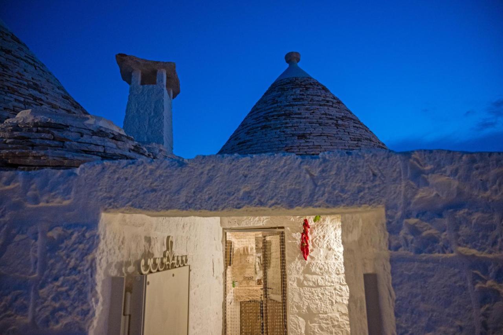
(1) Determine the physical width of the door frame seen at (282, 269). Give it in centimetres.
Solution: About 66.0 centimetres.
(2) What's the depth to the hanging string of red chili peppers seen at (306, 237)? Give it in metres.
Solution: About 3.614 metres.
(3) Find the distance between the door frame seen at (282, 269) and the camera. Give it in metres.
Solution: About 3.679 metres.
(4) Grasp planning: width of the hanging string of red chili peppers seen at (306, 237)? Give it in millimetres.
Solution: About 89 millimetres.
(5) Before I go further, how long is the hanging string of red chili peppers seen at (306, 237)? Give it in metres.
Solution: About 0.457 metres.
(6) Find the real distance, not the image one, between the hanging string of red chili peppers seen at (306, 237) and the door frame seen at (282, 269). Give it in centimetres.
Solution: About 43.1 centimetres.
